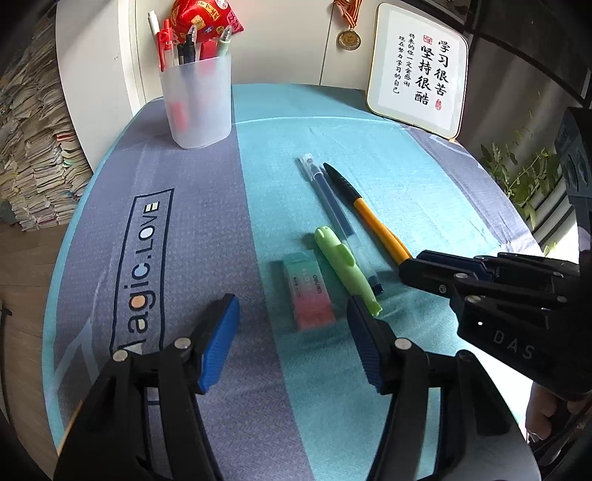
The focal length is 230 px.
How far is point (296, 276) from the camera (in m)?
0.127
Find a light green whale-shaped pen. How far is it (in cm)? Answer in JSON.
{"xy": [346, 268], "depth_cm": 13.2}
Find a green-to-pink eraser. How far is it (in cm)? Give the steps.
Position in the image: (309, 289)
Edges: (290, 294), (325, 286)
Size in the image = sqrt((325 - 290)**2 + (294 - 286)**2) = 36 px
Physical size ~ 2.0 cm
Distance from the camera = focal length * physical size / size in the image = 230 * 2.0 / 36 = 12.8 cm
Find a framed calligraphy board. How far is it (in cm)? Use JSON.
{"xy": [418, 81], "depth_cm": 27.6}
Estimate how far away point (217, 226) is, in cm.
15.4
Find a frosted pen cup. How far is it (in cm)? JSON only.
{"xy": [199, 101], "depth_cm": 17.1}
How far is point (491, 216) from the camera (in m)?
0.209
